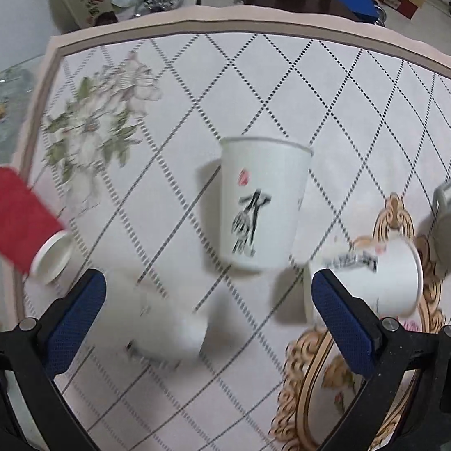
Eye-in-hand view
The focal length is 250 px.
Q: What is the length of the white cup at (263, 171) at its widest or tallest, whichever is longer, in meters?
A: around 0.087 meters
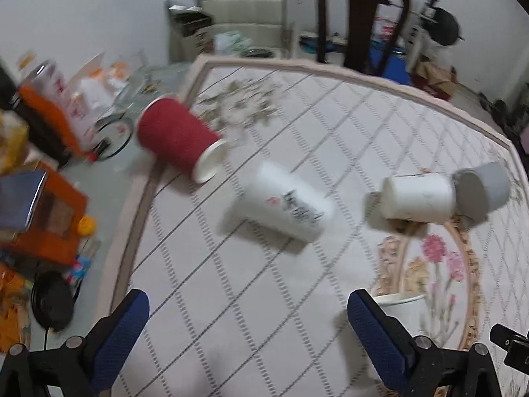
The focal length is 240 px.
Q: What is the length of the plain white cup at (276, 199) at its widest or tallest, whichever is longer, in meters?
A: around 0.091 meters
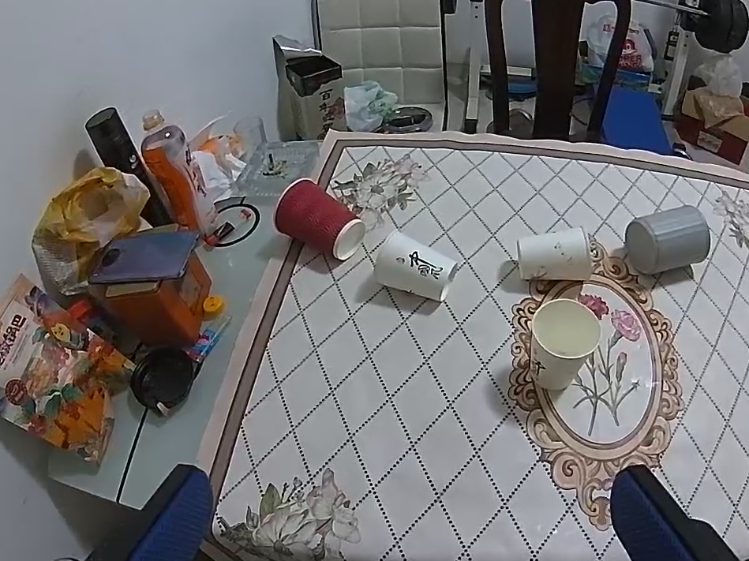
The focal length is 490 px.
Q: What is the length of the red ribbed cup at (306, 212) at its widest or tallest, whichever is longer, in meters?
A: around 0.127 meters
